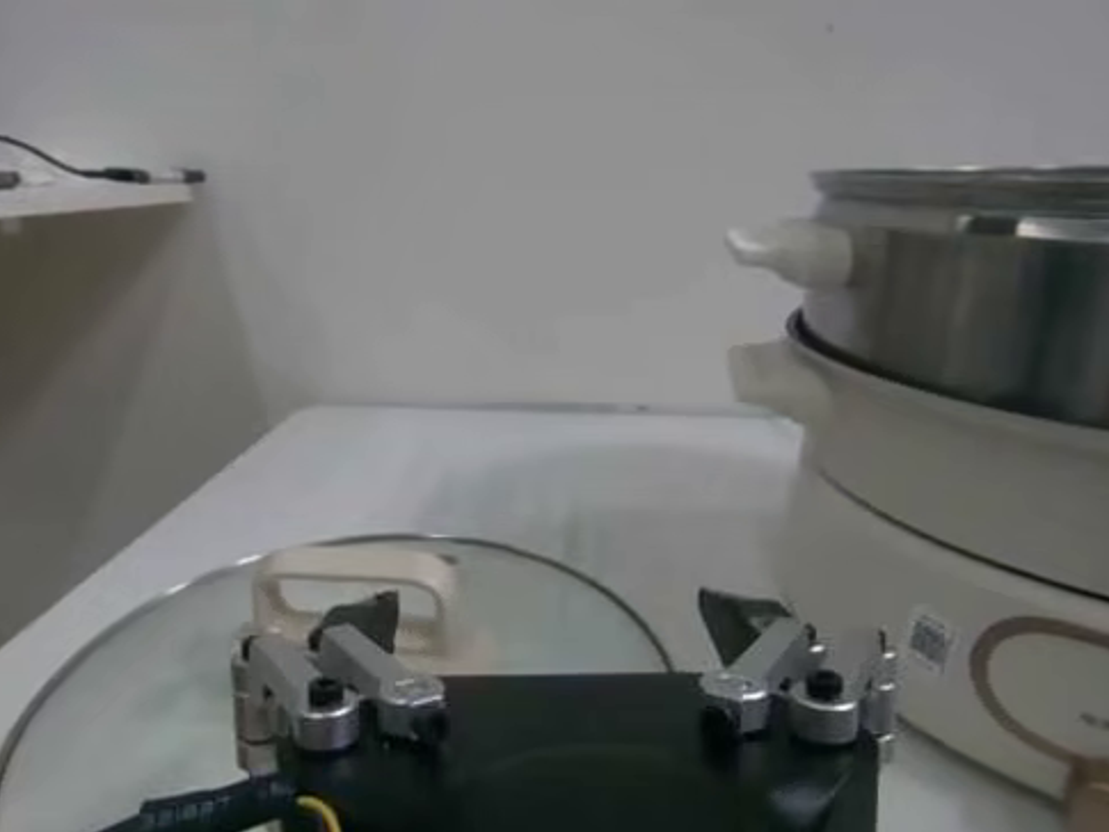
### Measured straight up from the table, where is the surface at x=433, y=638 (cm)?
3.7

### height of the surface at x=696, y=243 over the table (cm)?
15.6

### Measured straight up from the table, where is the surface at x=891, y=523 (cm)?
9.1

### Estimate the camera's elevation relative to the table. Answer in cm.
23.2

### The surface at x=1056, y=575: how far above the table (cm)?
9.8

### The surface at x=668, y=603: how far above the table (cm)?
0.0

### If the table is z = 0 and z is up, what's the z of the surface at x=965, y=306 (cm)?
18.2

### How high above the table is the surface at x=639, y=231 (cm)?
16.6

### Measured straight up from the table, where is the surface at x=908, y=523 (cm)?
9.5

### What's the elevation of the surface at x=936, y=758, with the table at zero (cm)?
0.0

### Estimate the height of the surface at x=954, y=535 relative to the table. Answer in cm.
9.9

